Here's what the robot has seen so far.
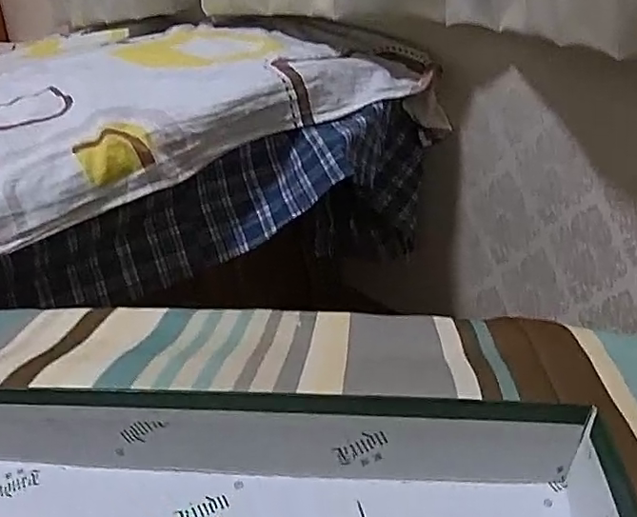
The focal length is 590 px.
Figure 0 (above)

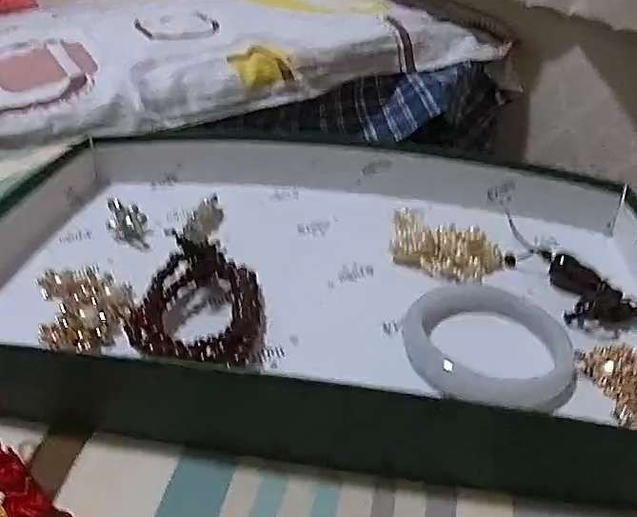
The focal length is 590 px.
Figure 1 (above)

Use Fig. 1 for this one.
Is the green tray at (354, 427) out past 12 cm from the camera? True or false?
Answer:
true
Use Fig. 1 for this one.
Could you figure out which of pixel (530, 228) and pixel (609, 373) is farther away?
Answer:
pixel (530, 228)
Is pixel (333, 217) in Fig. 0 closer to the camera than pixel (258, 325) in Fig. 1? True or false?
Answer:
false
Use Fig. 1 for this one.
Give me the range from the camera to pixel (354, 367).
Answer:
around 21.2 cm
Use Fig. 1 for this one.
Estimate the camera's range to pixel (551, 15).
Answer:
around 85.9 cm
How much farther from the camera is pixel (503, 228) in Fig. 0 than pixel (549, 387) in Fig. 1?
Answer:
63.7 cm
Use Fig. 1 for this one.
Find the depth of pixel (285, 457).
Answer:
around 16.9 cm
